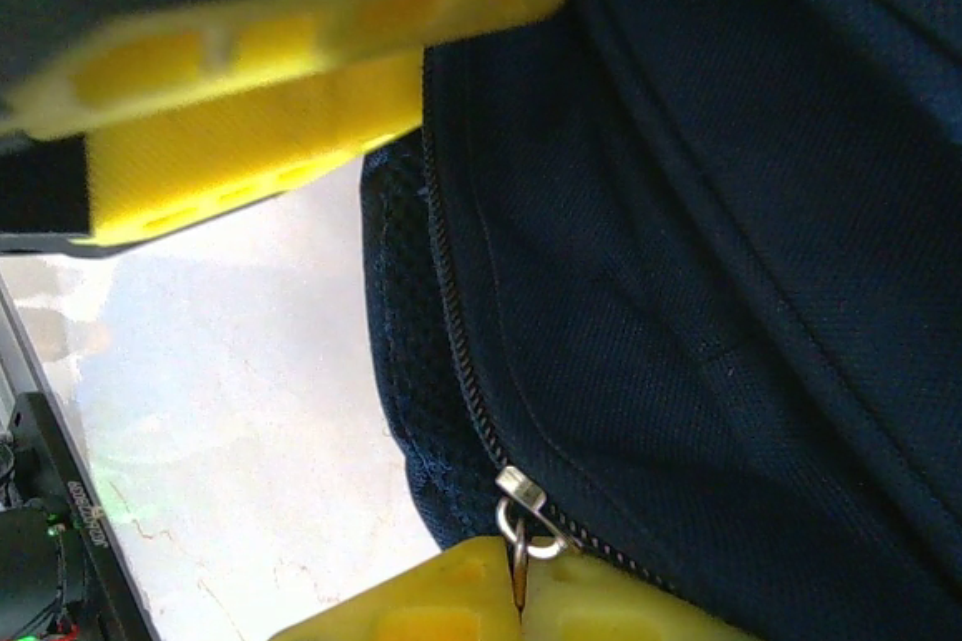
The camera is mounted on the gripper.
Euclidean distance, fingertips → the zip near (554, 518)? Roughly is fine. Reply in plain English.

The distance from the fingertips to the zip near (554, 518) is 1cm.

